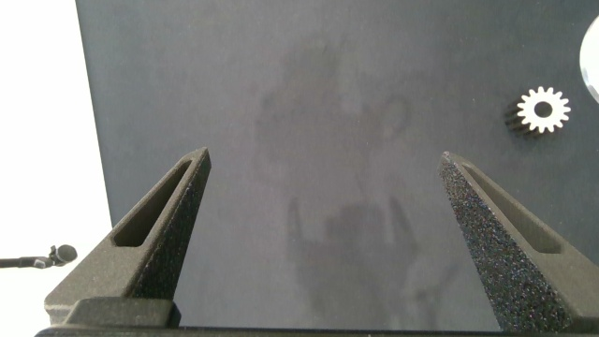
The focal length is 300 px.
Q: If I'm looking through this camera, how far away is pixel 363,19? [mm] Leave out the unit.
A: 332
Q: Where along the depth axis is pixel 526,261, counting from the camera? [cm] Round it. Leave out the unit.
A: 7
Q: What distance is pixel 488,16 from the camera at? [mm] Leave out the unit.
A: 311
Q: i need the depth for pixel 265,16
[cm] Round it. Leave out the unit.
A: 35
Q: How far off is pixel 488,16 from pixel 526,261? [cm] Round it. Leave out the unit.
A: 33
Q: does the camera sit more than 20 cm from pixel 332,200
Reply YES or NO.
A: YES
